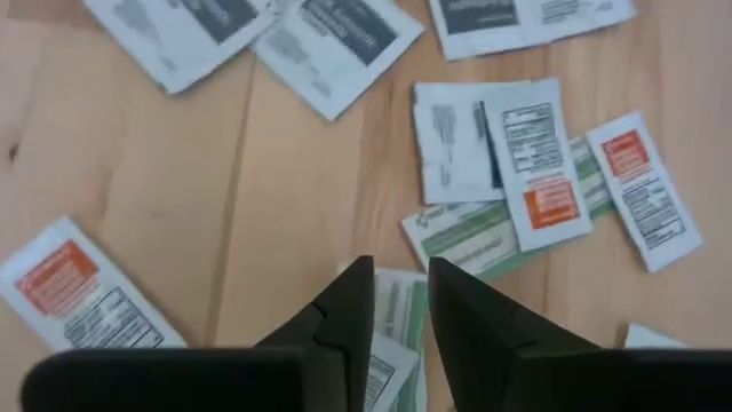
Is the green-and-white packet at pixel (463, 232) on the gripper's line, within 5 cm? yes
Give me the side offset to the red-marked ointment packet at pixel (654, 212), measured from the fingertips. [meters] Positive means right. +0.11
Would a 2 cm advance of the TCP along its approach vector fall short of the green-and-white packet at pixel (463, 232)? yes
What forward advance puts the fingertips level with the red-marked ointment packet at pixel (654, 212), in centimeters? 5
